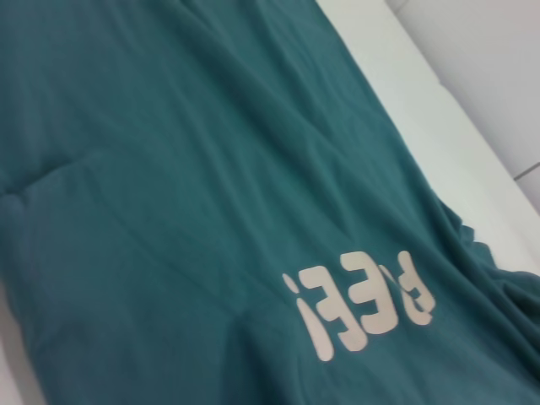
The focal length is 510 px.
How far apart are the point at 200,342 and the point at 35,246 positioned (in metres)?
0.077

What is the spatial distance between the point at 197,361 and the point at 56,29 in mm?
190

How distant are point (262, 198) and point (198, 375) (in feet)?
0.433

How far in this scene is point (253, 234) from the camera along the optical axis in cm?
28.4

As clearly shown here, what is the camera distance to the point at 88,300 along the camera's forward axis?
0.187m

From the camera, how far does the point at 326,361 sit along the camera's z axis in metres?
0.261

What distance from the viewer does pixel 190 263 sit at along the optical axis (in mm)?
239

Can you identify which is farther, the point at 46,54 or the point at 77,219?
the point at 46,54

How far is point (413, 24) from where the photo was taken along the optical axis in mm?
973

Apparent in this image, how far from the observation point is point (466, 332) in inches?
15.32

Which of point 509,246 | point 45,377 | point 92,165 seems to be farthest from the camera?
point 509,246

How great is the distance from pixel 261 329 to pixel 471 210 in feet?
1.412

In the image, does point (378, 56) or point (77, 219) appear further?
point (378, 56)

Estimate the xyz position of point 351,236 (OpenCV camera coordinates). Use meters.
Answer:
(0.060, 0.021, 0.355)

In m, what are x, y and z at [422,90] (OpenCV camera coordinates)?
(0.235, -0.172, 0.771)

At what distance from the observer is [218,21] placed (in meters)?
0.417

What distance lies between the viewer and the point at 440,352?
1.140 feet

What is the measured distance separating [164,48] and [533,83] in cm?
71.7

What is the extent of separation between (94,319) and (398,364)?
0.194 metres

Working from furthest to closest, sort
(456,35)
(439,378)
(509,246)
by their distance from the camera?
(456,35) > (509,246) > (439,378)

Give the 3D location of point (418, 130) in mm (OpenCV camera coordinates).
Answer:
(188, -93, 634)

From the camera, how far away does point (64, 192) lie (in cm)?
20.6
